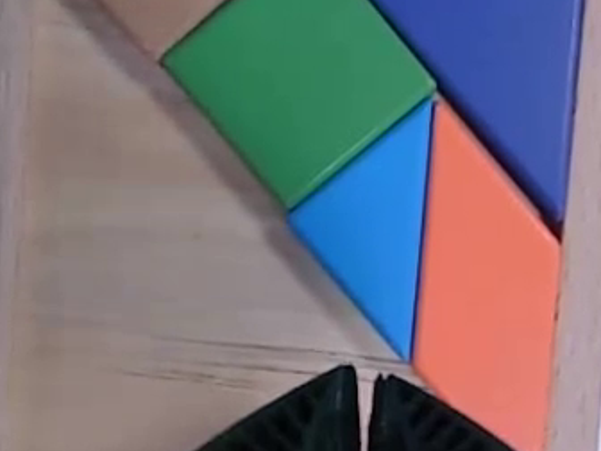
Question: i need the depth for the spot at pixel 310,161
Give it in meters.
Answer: 0.142

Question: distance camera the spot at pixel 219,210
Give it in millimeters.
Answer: 152

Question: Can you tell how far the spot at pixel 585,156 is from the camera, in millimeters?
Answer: 139

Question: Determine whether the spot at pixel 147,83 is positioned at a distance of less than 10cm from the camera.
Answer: No

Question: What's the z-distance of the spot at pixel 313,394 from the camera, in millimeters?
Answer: 122

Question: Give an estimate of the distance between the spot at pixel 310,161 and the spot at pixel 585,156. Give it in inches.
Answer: 1.9

